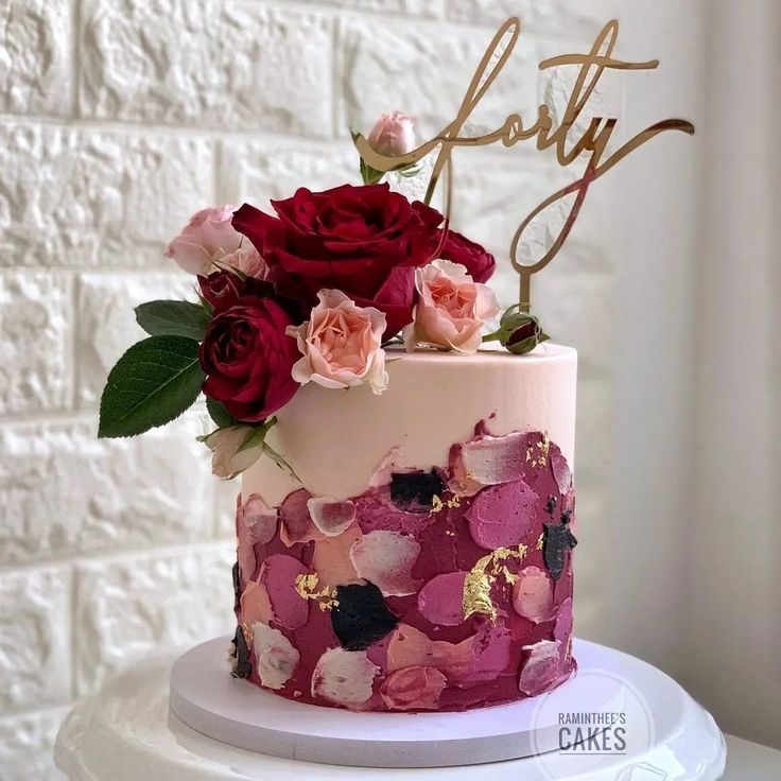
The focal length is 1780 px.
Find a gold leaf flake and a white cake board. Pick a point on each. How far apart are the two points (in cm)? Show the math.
Gold leaf flake: pixel (487, 579), depth ≈ 79.0 cm
White cake board: pixel (437, 731), depth ≈ 75.7 cm
Offset across the image ≈ 6.5 cm
Depth offset = 79.0 - 75.7 = 3.3 cm
Distance = sqrt(offset across the image^2 + depth offset^2) = sqrt(6.5^2 + 3.3^2) = 7.3 cm
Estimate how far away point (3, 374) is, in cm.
99.7
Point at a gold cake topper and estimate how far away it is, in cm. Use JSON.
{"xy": [536, 132], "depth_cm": 83.2}
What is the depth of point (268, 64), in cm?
109.5
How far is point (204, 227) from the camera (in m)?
0.837
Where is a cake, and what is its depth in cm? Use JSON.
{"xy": [385, 420], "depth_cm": 78.4}
